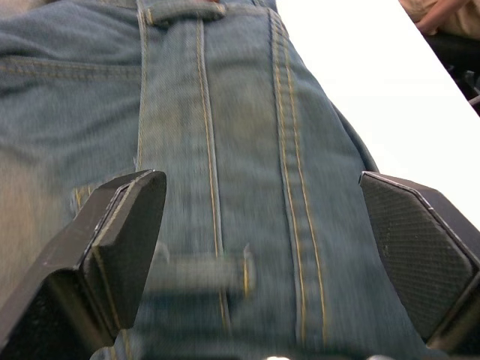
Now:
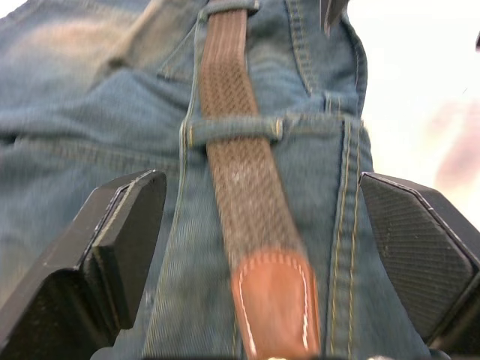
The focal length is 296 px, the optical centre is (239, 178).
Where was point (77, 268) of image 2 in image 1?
on the gripper
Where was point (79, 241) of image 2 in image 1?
on the gripper
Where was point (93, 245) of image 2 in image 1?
on the gripper
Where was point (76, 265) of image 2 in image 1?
on the gripper
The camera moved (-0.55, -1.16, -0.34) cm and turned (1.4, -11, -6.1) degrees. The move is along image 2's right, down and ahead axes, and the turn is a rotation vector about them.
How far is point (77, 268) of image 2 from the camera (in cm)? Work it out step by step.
Same point in image 1: it moves with the camera, so can't triangulate
Estimated depth ≈ 5.5 cm
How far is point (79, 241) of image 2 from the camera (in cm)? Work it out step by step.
Same point in image 1: it moves with the camera, so can't triangulate
Estimated depth ≈ 5.8 cm
